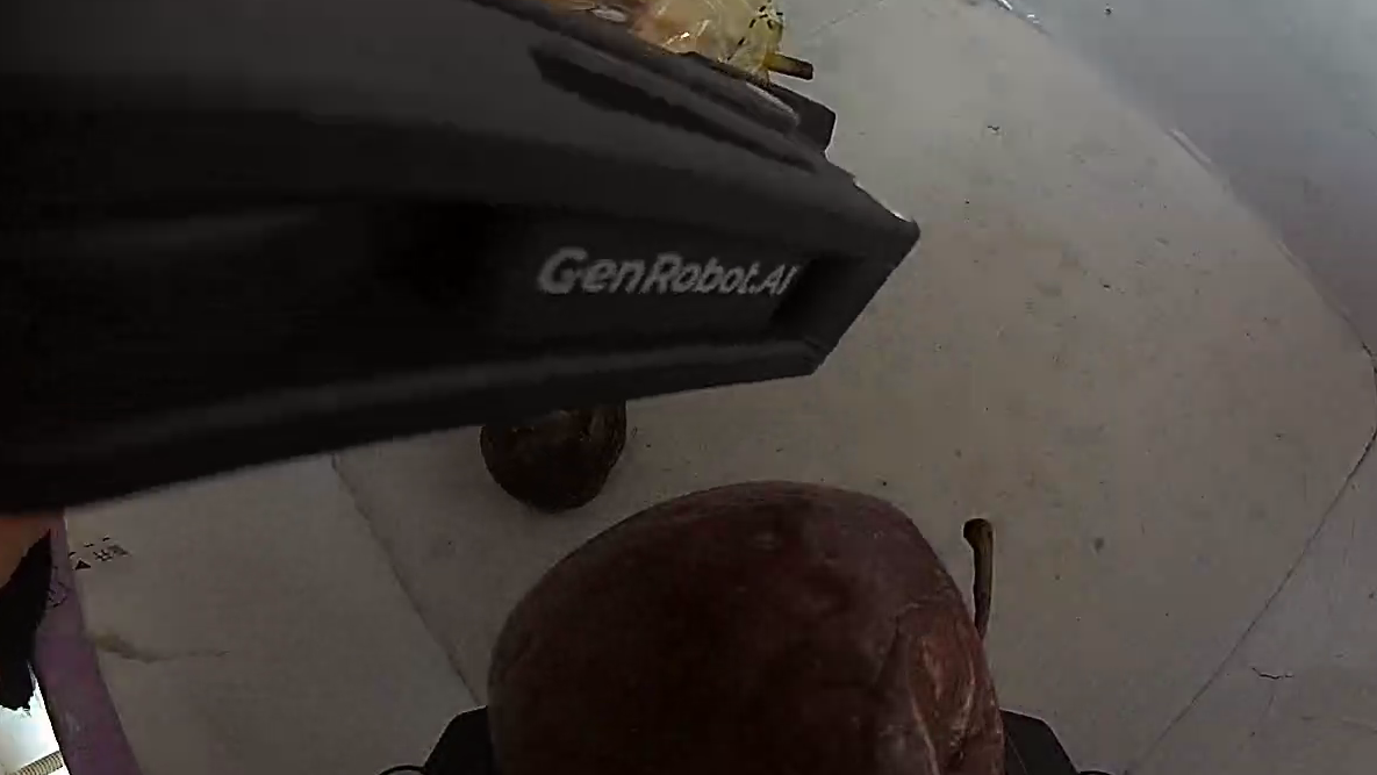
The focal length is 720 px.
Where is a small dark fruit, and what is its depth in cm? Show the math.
Position in the image: (556, 456)
Endpoints: (491, 475), (623, 449)
Size in the image = sqrt((623 - 491)^2 + (475 - 449)^2) = 135 px
Real size ≈ 3.3 cm
Distance from the camera = focal length * real size / size in the image = 720 * 3.3 / 135 = 17.6 cm
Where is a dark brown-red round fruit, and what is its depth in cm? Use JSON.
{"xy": [747, 737], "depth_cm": 6.1}
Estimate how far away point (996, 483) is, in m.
0.180
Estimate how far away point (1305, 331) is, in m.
0.185
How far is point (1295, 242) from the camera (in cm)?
18.6
